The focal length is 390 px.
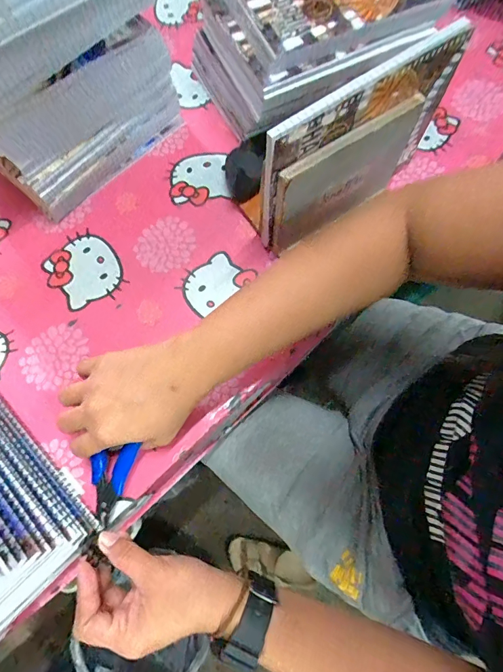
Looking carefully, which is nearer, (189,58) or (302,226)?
(302,226)

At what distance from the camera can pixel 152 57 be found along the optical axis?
1.303ft

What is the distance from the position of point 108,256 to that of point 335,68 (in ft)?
0.979

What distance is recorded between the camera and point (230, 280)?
40.9 centimetres

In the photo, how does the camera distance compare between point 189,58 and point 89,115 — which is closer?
point 89,115

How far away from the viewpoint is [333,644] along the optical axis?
29.8 centimetres

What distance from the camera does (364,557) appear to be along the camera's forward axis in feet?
1.311

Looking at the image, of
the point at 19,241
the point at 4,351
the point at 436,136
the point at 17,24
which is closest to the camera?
the point at 17,24

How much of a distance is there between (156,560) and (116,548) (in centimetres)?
3.4

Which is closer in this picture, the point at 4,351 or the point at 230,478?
the point at 4,351

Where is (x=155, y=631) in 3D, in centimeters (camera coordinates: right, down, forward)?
(-6.9, 21.1, 27.8)

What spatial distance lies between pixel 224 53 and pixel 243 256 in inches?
8.60

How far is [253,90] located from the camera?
1.271ft

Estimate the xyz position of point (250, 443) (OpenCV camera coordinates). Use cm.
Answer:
(-0.1, 12.3, 44.5)

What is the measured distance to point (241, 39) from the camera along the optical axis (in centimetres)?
39.4

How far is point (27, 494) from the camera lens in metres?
0.276

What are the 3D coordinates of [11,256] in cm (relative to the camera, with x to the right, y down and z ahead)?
(-26.0, -8.6, 42.1)

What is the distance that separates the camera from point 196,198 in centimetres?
43.8

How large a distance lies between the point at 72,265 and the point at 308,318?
0.267 metres

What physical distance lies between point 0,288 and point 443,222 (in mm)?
435

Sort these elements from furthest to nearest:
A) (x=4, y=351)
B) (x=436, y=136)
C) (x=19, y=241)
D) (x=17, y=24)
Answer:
(x=436, y=136) → (x=19, y=241) → (x=4, y=351) → (x=17, y=24)

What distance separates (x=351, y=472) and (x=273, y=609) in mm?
166

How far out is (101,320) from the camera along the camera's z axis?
398 mm
